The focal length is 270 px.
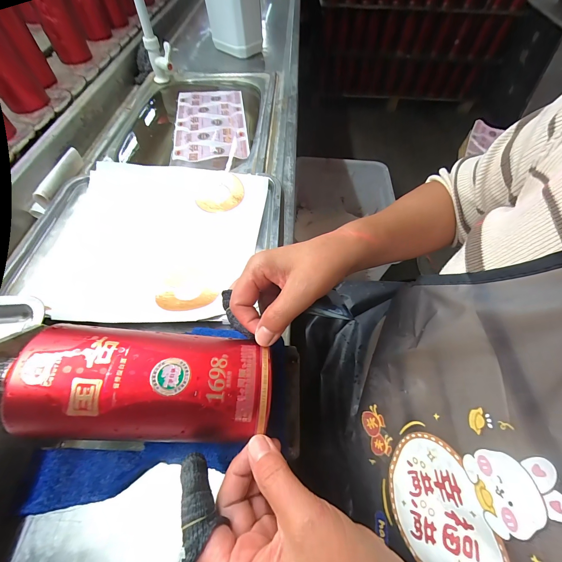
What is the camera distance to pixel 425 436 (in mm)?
201

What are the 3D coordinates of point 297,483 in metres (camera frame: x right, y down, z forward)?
(0.010, 0.124, 0.165)

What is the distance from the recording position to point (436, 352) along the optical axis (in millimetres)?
202

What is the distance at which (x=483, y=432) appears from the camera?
0.541 ft

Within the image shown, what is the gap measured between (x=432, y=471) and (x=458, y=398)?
5.8 centimetres

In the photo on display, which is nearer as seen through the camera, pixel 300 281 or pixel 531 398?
pixel 531 398

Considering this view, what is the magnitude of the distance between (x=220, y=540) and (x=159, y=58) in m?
0.948

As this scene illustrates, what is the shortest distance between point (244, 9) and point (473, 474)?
46.43 inches

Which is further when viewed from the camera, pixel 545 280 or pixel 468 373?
pixel 468 373

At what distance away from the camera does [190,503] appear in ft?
0.562

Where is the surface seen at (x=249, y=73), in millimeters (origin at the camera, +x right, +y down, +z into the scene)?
(-85, -569, 738)

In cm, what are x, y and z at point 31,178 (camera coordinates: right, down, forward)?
(-49.4, -20.4, 53.2)

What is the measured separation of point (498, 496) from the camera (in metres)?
0.151

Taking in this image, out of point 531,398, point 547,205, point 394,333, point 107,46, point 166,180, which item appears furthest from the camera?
point 107,46

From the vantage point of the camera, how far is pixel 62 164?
1.602 feet

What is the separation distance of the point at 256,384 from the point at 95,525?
21.6 centimetres

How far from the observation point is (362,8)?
1.267 metres

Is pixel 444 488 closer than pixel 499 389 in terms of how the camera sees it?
No

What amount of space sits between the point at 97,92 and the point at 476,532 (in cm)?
95.6

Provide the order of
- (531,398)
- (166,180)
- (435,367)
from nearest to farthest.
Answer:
(531,398), (435,367), (166,180)

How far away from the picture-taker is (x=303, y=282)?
0.210m

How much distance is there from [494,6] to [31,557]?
8.924 ft

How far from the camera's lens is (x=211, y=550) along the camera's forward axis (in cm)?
15.6
